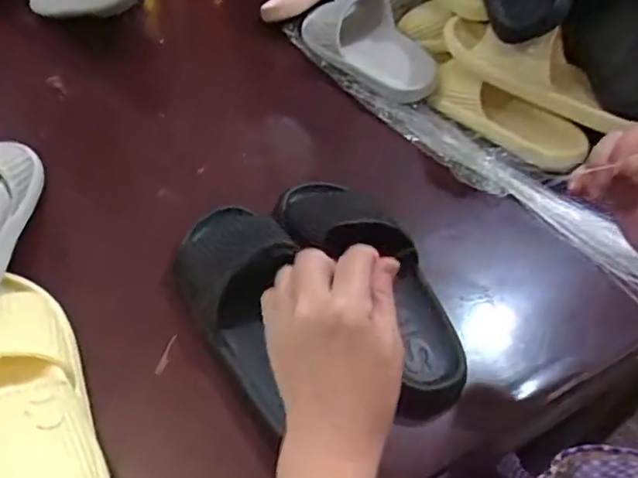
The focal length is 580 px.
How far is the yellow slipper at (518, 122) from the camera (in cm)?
70.4
